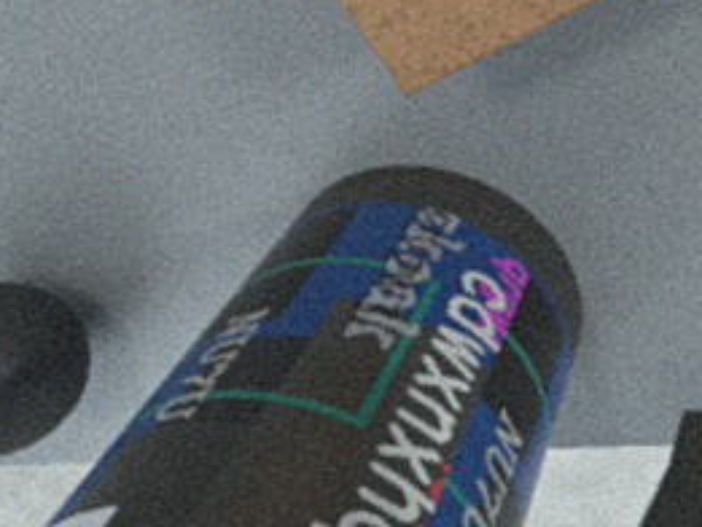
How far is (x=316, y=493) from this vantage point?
6.09 inches

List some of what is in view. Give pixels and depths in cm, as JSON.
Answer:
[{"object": "bottle", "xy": [289, 512], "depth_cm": 15.2}]

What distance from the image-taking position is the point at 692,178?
199 millimetres

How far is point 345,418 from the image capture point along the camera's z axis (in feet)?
0.54

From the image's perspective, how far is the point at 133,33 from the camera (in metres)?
0.23
